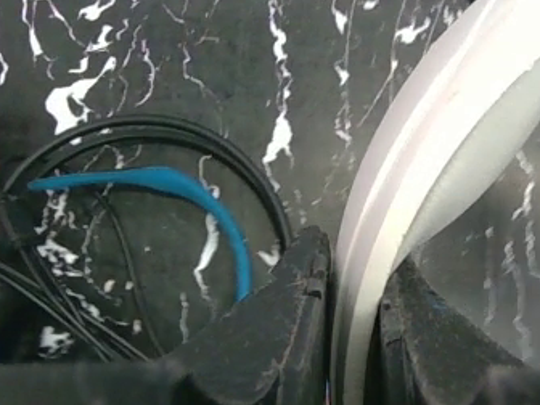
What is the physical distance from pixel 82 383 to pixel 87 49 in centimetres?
41.7

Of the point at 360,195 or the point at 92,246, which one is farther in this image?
the point at 92,246

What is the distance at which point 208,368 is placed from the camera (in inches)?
3.07

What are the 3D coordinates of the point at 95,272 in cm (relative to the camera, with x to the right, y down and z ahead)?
(-9.8, 3.9, 41.7)

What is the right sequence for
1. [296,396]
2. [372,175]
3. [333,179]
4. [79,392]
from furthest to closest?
[333,179]
[372,175]
[296,396]
[79,392]

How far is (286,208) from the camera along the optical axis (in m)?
0.407

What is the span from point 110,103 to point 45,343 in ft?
0.465

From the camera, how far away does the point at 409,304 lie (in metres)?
0.099

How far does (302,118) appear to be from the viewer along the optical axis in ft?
1.346

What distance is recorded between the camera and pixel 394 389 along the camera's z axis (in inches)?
3.09

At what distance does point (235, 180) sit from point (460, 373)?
342 millimetres

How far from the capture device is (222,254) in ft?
1.344

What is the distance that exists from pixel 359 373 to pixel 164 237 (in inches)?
12.40

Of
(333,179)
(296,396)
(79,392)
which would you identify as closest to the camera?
(79,392)

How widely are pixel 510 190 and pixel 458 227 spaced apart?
0.037m

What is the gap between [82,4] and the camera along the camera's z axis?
0.431m

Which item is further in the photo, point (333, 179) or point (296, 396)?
point (333, 179)

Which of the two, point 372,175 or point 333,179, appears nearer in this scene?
point 372,175

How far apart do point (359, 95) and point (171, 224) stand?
0.436 ft

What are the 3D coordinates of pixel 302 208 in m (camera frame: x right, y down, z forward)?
(0.020, 0.003, 0.406)

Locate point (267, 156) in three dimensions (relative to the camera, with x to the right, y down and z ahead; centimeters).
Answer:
(0.0, -2.7, 41.1)

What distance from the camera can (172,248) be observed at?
413 mm

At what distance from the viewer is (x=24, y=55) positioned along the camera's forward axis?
1.418ft
